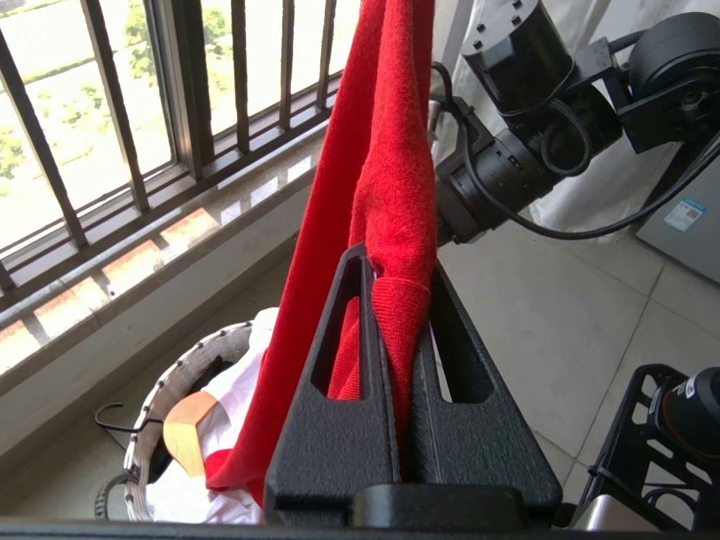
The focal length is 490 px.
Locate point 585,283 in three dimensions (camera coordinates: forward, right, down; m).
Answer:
(1.455, 0.665, 0.042)

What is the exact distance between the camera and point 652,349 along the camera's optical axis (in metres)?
1.342

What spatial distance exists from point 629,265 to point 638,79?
4.543ft

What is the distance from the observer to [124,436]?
0.972 m

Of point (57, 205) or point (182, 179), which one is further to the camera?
point (182, 179)

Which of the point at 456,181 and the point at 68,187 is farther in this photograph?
the point at 68,187

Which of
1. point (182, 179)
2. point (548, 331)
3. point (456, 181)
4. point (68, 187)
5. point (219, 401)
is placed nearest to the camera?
point (456, 181)

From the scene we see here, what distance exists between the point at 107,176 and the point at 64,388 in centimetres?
40.1

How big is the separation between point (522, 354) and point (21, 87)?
1.161 meters

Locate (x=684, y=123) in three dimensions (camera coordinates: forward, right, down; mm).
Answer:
(334, 218, -99)

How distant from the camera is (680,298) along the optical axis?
148.5 centimetres

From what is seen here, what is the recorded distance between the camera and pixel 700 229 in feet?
4.906

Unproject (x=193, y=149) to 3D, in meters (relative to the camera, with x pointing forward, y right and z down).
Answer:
(0.947, -0.328, -0.236)

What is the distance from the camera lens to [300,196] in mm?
1197

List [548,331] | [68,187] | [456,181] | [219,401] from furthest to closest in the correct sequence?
[548,331]
[68,187]
[219,401]
[456,181]

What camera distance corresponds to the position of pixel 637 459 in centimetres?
58.9

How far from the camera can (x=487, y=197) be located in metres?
0.379

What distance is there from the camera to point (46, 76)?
0.685 m

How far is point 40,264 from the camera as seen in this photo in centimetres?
80.6

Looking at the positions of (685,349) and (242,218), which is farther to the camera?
(685,349)

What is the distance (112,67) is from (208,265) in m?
0.439

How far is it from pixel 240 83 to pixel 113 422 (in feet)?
2.432

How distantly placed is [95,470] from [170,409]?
0.365 meters
